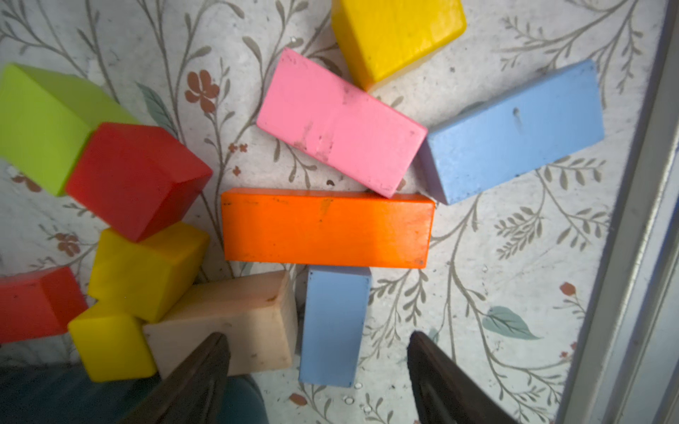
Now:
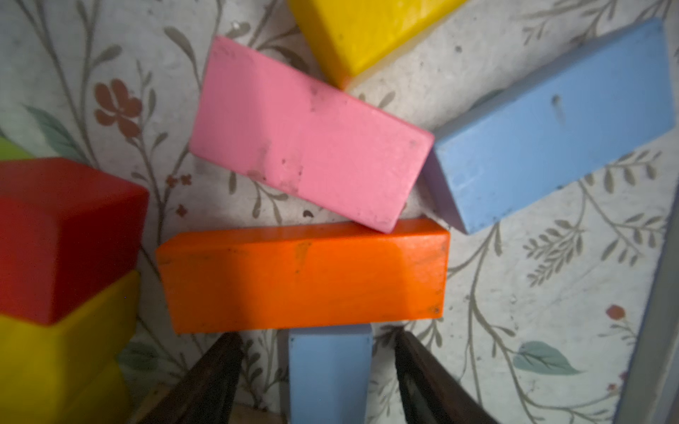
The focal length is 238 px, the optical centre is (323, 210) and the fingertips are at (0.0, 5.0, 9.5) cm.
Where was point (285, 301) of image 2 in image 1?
[309, 242]
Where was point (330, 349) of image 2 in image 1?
[339, 284]
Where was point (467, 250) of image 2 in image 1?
[450, 224]
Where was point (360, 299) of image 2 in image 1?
[364, 247]
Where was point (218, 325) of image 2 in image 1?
[258, 256]
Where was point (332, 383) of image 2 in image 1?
[337, 313]
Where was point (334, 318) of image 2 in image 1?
[343, 260]
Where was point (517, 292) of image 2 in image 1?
[488, 263]
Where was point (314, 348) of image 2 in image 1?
[327, 282]
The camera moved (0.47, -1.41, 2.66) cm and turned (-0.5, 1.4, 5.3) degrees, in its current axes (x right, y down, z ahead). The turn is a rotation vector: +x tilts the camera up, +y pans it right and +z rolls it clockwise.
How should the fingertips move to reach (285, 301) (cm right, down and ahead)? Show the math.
Match in image 1: (309, 242)
Lens distortion: small
Corrected for the turn = (309, 242) rotated by (0.5, -1.4, -5.3) degrees = (306, 241)
Shift in y = 241 − 301 = -60 px
Pixels from centre = 241 − 210 = 31 px
Depth = (focal length × move down − pixels from centre × move ahead) / shift = (238 × (-1.41) − 31 × 2.66) / (-60) = (-335.58 − 82.46) / (-60) = -418.04 / (-60) = 7.0 cm
Right of the camera ≈ -1.1 cm
Down from the camera ≈ 2.5 cm
Offset = (right, down, depth) − fingertips = (-1.1, 2.5, 7.0) − (0.0, 5.0, 9.5) = (-1.1, -2.5, -2.5) cm
If I closed now, would that point be between the fingertips? no
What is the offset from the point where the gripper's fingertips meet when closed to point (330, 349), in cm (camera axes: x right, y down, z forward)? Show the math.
Match in image 1: (339, 284)
Lens distortion: small
Corrected for the turn = (339, 284) rotated by (0.5, -1.4, -5.3) degrees = (340, 280)
Shift in y = 280 − 349 = -69 px
Pixels from centre = 280 − 210 = 70 px
Depth = (focal length × move down − pixels from centre × move ahead) / shift = (238 × (-1.41) − 70 × 2.66) / (-69) = (-335.58 − 186.2) / (-69) = -521.78 / (-69) = 7.6 cm
Right of the camera ≈ 0.3 cm
Down from the camera ≈ 4.2 cm
Offset = (right, down, depth) − fingertips = (0.3, 4.2, 7.6) − (0.0, 5.0, 9.5) = (0.3, -0.8, -1.9) cm
If I closed now, would that point be between the fingertips? maybe
